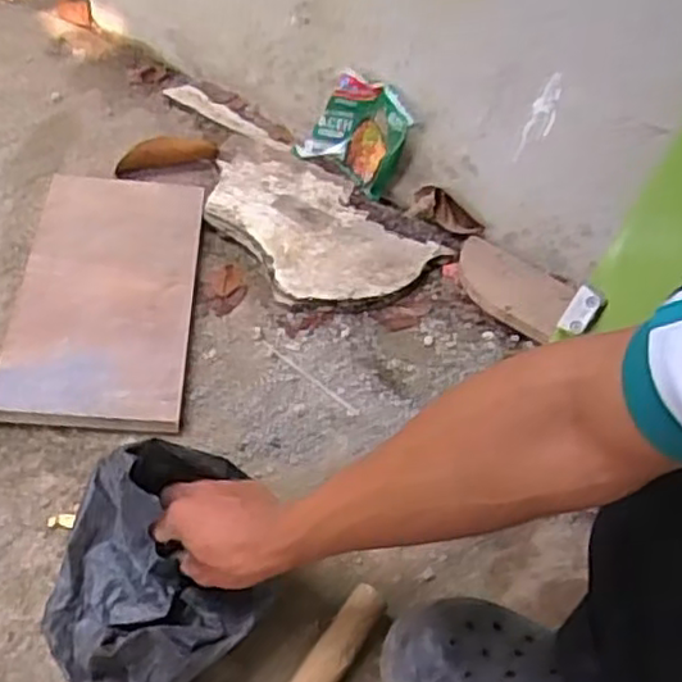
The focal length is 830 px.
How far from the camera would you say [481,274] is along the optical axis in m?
0.94

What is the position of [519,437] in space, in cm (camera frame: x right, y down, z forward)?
(8.7, 4.7, 40.6)

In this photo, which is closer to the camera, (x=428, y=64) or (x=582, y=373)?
(x=582, y=373)

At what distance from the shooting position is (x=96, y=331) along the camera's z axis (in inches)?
31.70

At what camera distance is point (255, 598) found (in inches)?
24.52

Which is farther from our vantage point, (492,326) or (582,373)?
(492,326)

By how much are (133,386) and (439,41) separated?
53.7cm

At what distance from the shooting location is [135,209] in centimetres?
93.5

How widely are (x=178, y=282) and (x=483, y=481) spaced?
522 mm

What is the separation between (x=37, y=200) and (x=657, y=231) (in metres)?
0.66

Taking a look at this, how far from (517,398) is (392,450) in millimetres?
86

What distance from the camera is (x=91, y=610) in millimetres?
595

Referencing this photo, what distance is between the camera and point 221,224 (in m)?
0.94

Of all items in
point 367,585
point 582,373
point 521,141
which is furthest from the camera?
point 521,141

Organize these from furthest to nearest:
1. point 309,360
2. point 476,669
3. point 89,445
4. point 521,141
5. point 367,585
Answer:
point 521,141, point 309,360, point 89,445, point 367,585, point 476,669

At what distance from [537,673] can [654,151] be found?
22.98 inches

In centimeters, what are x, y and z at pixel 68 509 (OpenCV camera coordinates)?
(-23.5, 14.5, 69.4)

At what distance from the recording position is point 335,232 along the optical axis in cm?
95.0

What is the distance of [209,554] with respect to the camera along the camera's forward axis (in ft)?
1.89

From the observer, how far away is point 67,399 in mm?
735

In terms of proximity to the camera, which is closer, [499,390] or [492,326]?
[499,390]

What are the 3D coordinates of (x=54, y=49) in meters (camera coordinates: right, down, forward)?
(-0.399, -0.406, 1.155)

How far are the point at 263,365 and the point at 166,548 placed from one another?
0.25 metres
